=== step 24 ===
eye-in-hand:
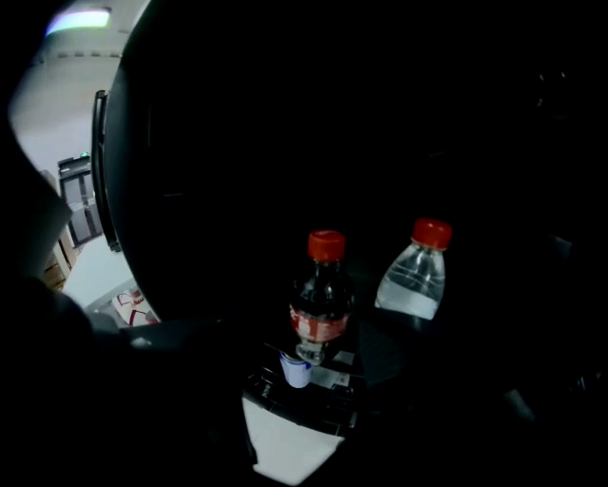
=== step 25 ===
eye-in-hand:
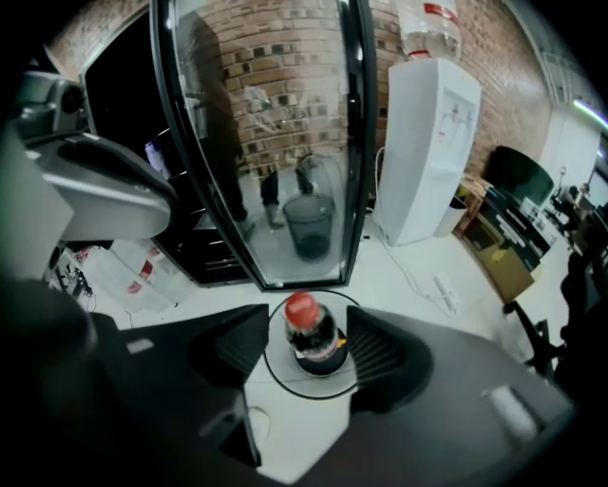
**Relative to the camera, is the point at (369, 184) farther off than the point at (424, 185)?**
No

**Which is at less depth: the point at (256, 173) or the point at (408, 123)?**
The point at (256, 173)

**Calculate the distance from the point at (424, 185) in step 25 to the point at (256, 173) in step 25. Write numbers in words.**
Sixty centimetres

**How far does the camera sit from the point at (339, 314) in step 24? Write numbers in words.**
Twelve centimetres

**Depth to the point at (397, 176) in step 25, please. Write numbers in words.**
Fifty-seven centimetres

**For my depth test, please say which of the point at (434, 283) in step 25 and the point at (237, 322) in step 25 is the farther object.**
The point at (434, 283) in step 25

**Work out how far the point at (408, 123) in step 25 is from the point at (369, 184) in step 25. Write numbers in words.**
Forty-five centimetres

